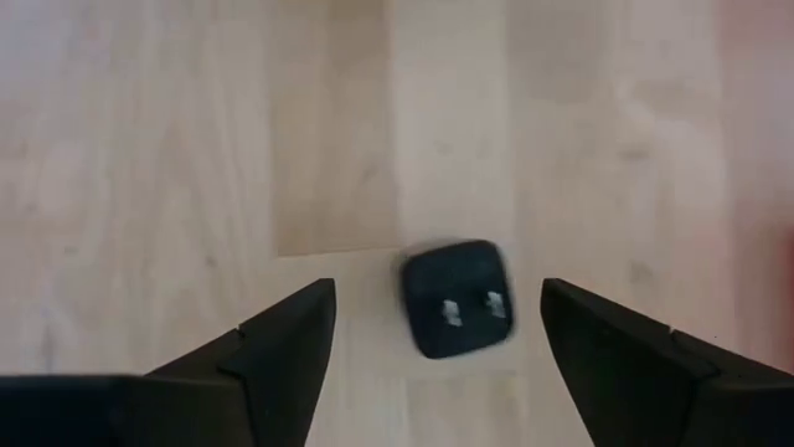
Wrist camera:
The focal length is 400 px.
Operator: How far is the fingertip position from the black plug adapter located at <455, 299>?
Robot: 0.9 cm
